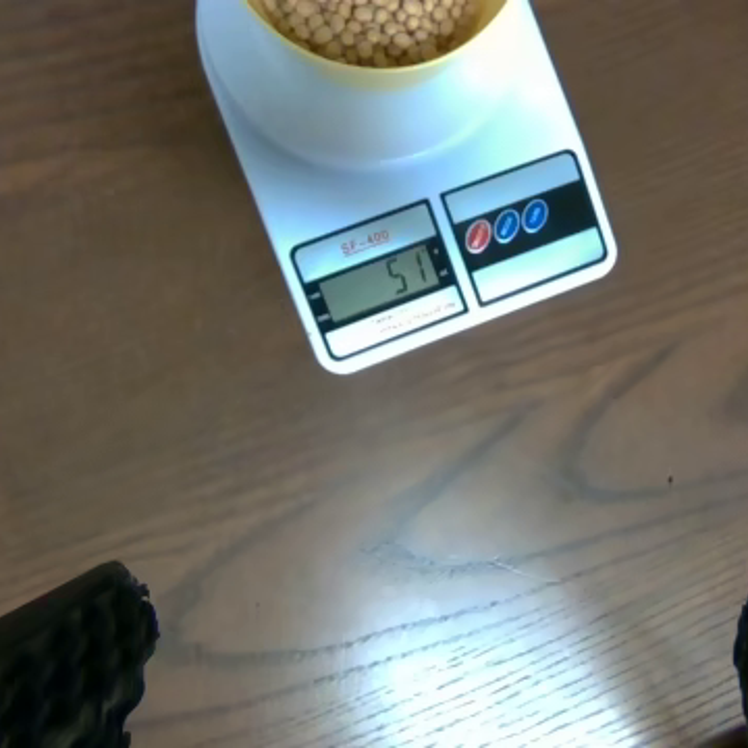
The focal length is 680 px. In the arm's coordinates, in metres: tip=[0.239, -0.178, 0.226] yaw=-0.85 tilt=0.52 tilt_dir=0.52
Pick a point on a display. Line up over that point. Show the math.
Display: at (397, 277)
Where the gripper would land: (392, 469)
Error right in the image ≈ 0.001 m
Error up in the image ≈ 0.090 m
Image right, in the arm's axes = (cos(yaw), sin(yaw)) = (cos(-0.85), sin(-0.85)) = (0.660, -0.751)
Image up, in the arm's axes = (-sin(yaw), cos(yaw)) = (0.751, 0.660)
Move = error right × image right + error up × image up = 0.001 × (0.660, -0.751) + 0.090 × (0.751, 0.660) = (0.068, 0.059) m
Target = tip + move = (0.239, -0.178) + (0.068, 0.059) = (0.307, -0.119) m
Distance to move = √(0.068² + 0.059²) = 0.090 m
Lined up before moving (within 0.02 m)? 0.090 ≥ 0.02, so no
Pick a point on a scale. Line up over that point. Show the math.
Scale: at (416, 169)
Where the gripper would land: (392, 469)
Error right in the image ≈ 0.007 m
Error up in the image ≈ 0.139 m
Image right, in the arm's axes = (cos(yaw), sin(yaw)) = (cos(-0.85), sin(-0.85)) = (0.660, -0.751)
Image up, in the arm's axes = (-sin(yaw), cos(yaw)) = (0.751, 0.660)
Move = error right × image right + error up × image up = 0.007 × (0.660, -0.751) + 0.139 × (0.751, 0.660) = (0.109, 0.086) m
Target = tip + move = (0.239, -0.178) + (0.109, 0.086) = (0.348, -0.092) m
Distance to move = √(0.109² + 0.086²) = 0.139 m
Lined up before moving (within 0.02 m)? 0.139 ≥ 0.02, so no
